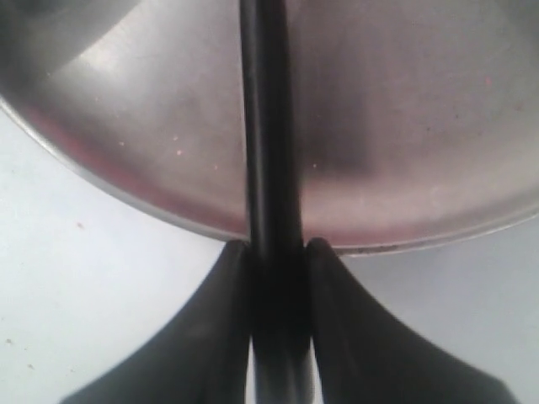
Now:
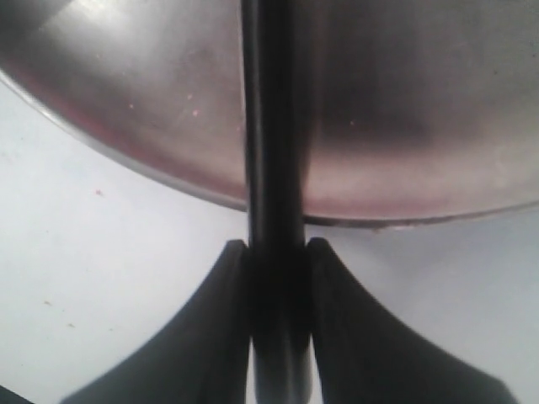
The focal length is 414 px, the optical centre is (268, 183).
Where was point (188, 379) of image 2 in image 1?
on the gripper
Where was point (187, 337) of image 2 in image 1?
on the gripper
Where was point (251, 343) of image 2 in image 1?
on the gripper
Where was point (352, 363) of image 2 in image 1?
on the gripper
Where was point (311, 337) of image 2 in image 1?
on the gripper
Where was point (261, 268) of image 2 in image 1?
on the gripper
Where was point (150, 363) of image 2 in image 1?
on the gripper
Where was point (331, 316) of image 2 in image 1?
on the gripper
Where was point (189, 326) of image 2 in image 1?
on the gripper
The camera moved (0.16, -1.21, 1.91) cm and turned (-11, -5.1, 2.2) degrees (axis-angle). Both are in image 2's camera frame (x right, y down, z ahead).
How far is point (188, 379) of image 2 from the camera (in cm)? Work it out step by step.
Match in image 1: it moves with the camera, so can't triangulate
Depth by eye ≈ 6.2 cm
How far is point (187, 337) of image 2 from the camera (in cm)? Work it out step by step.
Match in image 1: it moves with the camera, so can't triangulate
Depth by eye ≈ 7.5 cm
